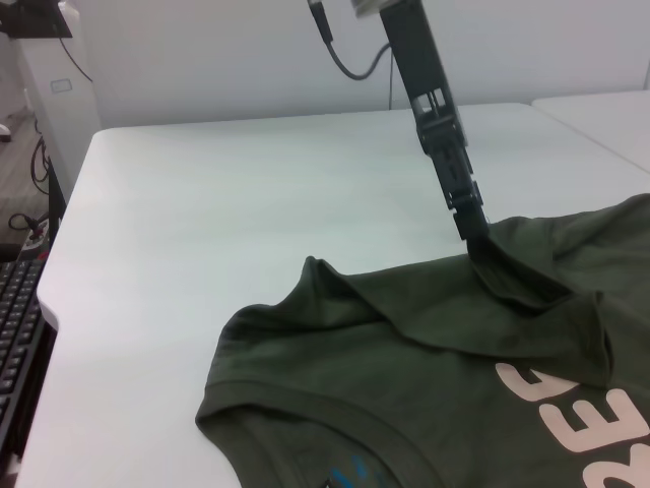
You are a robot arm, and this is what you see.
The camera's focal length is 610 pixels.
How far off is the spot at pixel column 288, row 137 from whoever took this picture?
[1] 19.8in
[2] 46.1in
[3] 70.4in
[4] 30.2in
[4] 30.2in
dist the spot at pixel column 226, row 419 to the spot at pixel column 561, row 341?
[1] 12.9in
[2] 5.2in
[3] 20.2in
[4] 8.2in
[4] 8.2in
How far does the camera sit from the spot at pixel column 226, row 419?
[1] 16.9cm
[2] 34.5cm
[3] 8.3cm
[2] 34.5cm
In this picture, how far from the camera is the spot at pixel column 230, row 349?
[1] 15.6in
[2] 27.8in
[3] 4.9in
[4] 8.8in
[1] 15.6in
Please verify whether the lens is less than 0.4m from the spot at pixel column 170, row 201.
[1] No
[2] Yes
[1] No
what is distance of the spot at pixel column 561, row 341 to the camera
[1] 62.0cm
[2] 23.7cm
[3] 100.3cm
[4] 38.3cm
[4] 38.3cm
